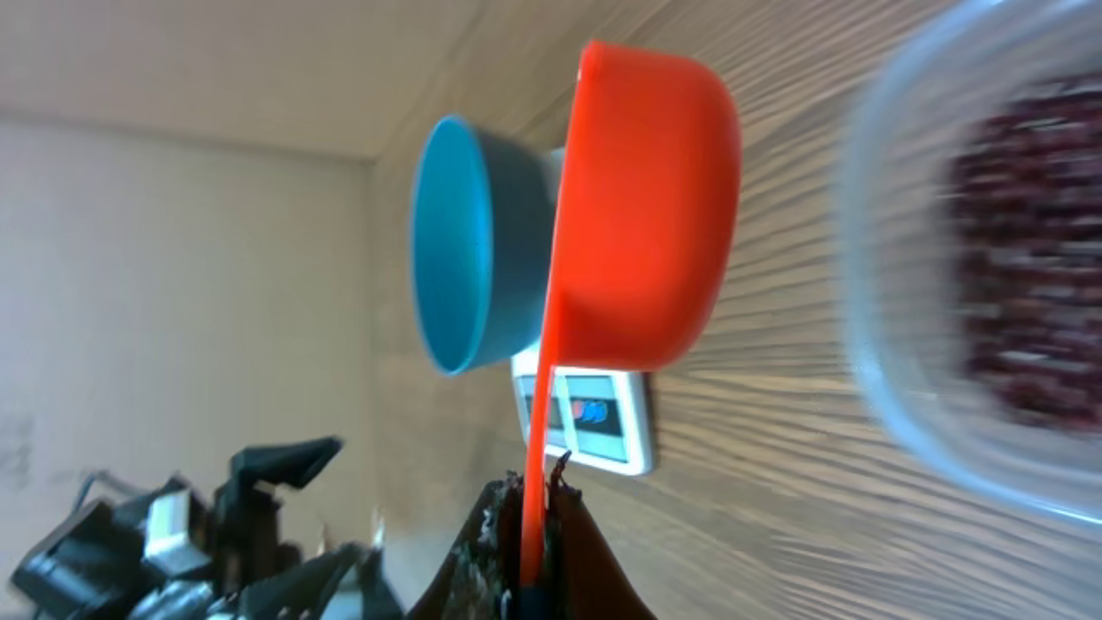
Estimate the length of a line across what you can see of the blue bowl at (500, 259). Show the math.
Actual size ≈ 13.4 cm
Opposite edges: (482, 131), (482, 364)
Size in pixels = 364 - 131 = 233 px
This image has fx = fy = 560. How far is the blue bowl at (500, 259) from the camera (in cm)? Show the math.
Depth = focal length * actual size / size in pixels = 560 * 13.4 / 233 = 32.2 cm
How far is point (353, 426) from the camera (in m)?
1.086
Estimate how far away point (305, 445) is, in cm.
46.4
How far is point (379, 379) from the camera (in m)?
1.056
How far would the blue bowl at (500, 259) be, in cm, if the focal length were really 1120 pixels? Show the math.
Depth = focal length * actual size / size in pixels = 1120 * 13.4 / 233 = 64.4 cm
